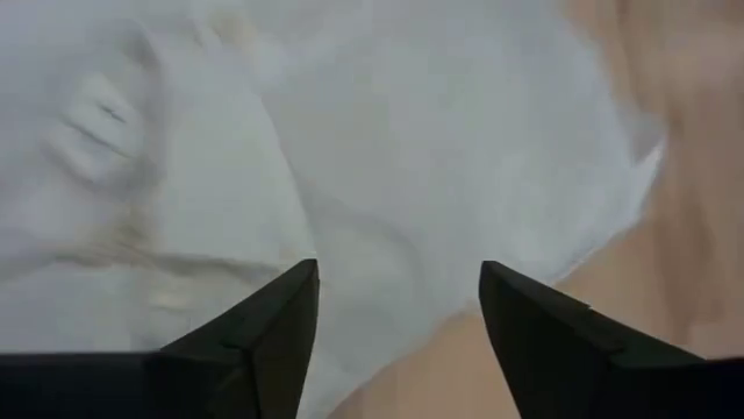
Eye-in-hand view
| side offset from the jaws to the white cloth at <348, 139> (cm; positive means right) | -2.7 |
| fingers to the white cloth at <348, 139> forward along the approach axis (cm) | 13.8 |
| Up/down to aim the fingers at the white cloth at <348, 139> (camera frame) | up |
